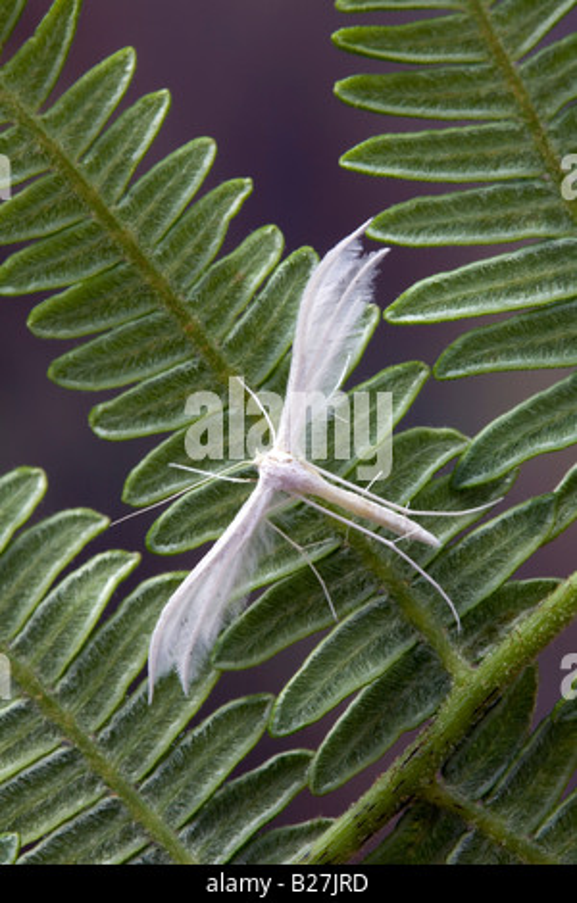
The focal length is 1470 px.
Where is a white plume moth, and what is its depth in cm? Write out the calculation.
Pixel: (287, 469)
Opposite edges: (187, 688), (383, 250)
Span in pixels = sqrt((383 - 187)^2 + (688 - 250)^2) = 480 px
Real span: about 2.7 cm
Depth = focal length * real span / span in pixels = 1470 * 2.7 / 480 = 8.3 cm
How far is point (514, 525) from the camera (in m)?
0.083
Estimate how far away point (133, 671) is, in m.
0.084
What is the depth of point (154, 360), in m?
0.083
